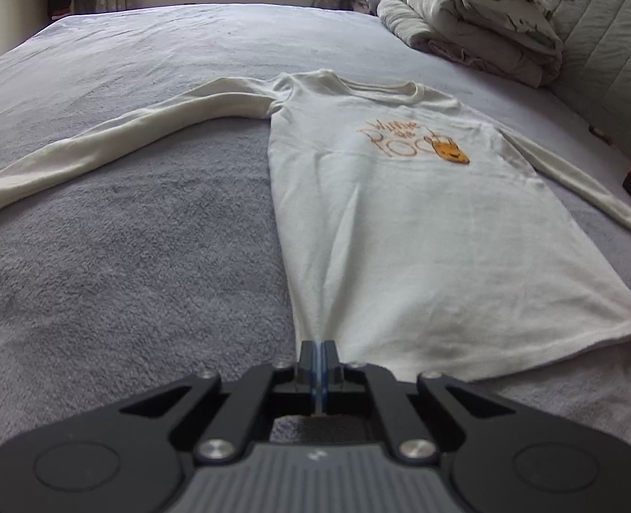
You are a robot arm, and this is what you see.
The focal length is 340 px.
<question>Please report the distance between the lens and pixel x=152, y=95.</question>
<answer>39.1 cm.</answer>
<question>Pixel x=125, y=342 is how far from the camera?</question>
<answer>17.0 cm.</answer>
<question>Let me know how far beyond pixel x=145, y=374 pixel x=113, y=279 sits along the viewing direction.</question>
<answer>3.9 cm.</answer>
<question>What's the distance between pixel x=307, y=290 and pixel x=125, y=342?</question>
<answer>11.3 cm.</answer>
